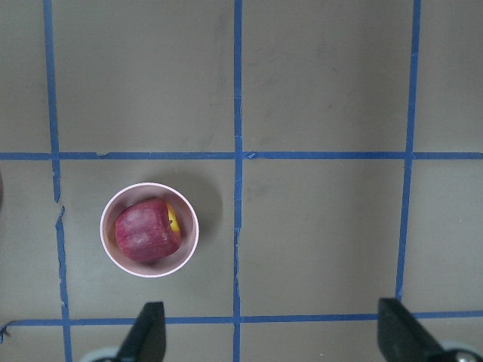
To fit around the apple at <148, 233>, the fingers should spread 7.5cm.
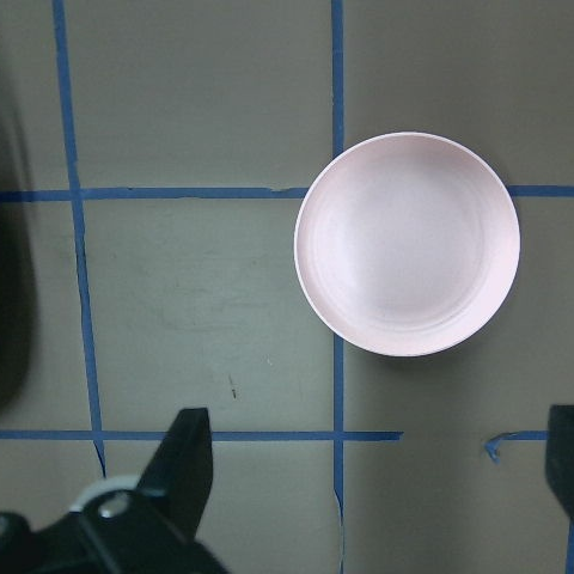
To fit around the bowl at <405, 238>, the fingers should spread 19.6cm.
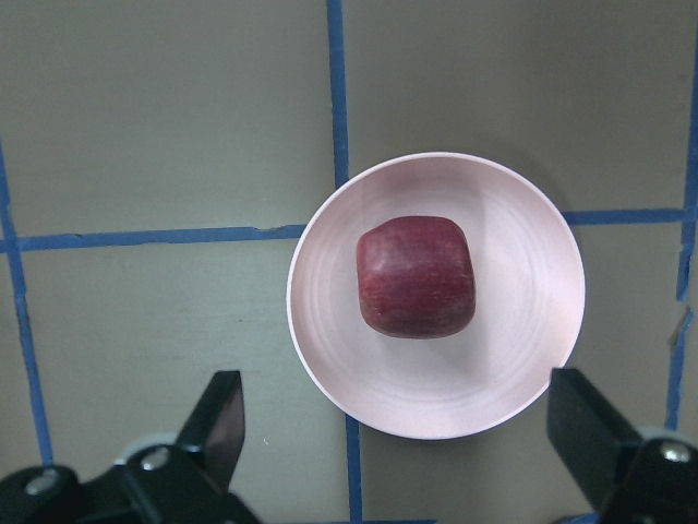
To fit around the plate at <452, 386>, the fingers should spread 19.7cm.
